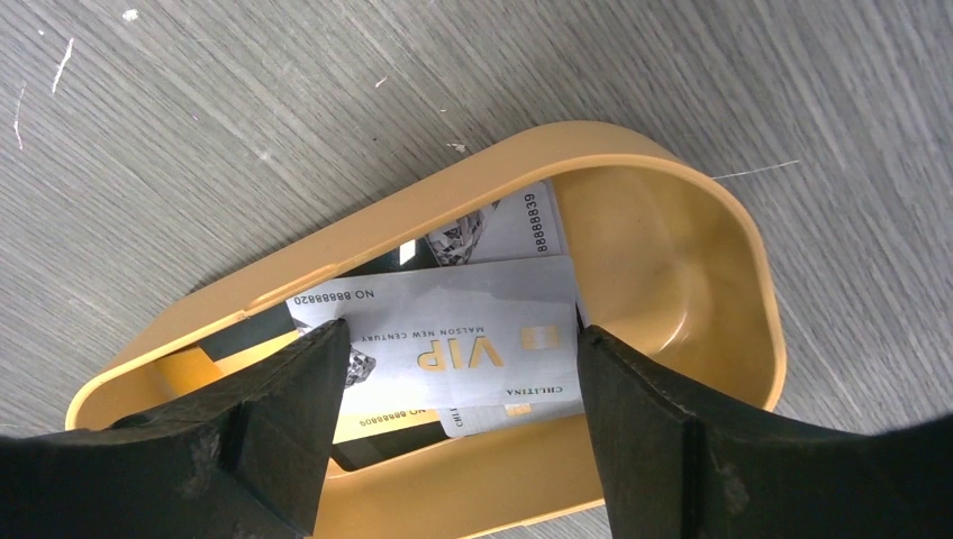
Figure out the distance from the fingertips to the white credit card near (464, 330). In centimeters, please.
0.4 cm.
